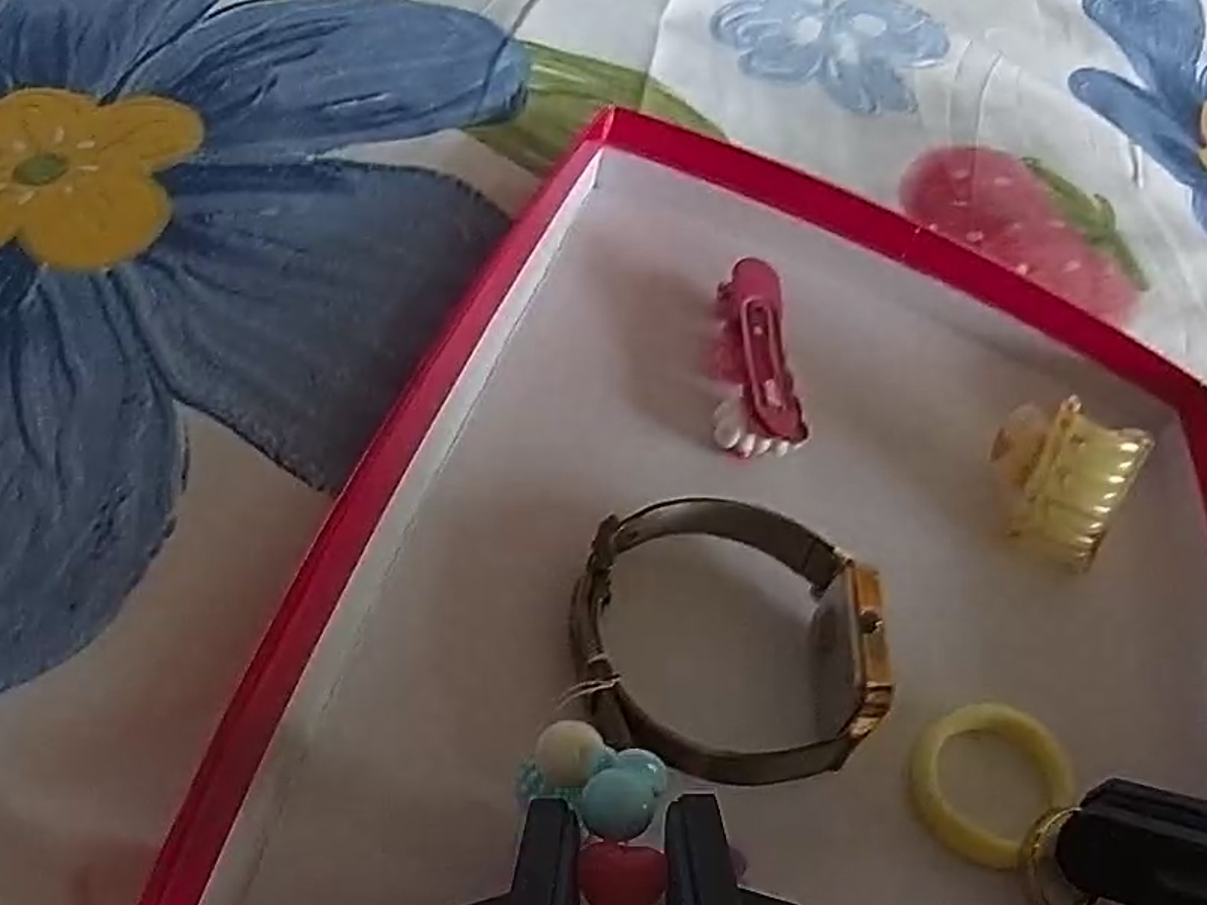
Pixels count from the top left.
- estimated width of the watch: 0.057 metres
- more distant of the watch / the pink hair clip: the pink hair clip
